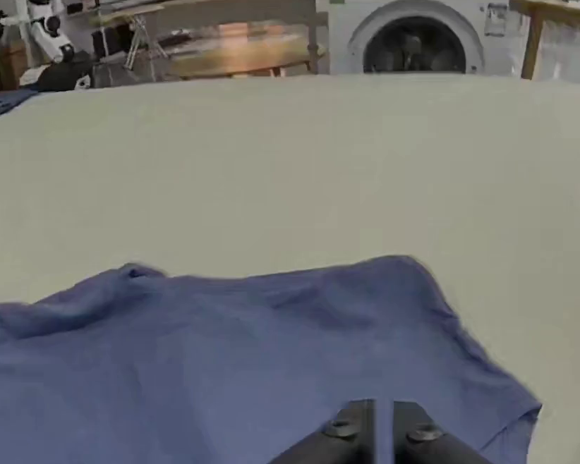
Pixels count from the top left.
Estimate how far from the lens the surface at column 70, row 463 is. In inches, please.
It's about 7.9 in away.

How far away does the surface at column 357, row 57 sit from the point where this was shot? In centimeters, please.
About 124.2 cm.

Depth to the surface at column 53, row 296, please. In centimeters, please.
About 31.1 cm.

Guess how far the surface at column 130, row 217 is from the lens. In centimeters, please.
I'd say 41.2 cm.

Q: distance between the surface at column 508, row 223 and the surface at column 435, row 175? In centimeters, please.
Best guess: 10.8 cm.

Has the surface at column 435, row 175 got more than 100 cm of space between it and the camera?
no

